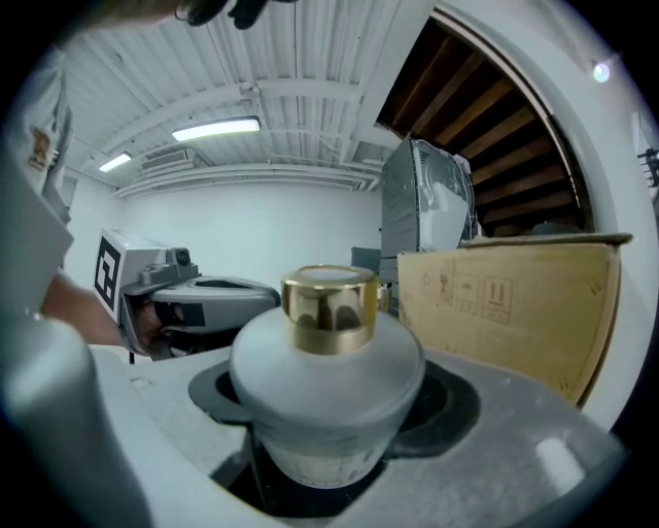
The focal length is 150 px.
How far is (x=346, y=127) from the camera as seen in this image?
1.58m

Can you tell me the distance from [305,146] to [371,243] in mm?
2023

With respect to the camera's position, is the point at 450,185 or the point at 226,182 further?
the point at 226,182

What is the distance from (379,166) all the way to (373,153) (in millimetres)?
242

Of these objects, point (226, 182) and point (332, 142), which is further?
point (226, 182)

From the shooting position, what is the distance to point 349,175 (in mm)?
2377

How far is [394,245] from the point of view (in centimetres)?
108.6

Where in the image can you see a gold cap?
(327, 298)

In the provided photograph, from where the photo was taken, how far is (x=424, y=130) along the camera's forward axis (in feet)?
3.98

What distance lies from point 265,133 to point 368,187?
6.466ft

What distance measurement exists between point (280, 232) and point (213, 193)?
161.8 centimetres

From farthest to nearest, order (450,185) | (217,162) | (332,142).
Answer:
(217,162) → (332,142) → (450,185)

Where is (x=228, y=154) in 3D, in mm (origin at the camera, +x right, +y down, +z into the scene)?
(-1791, -1889, 2072)

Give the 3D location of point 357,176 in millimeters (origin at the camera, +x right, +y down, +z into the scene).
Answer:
(450, -1458, 2413)

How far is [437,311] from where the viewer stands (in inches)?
12.26

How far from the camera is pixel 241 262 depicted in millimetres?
2508

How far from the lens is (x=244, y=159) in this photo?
7.512ft

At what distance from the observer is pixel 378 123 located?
1.42 metres
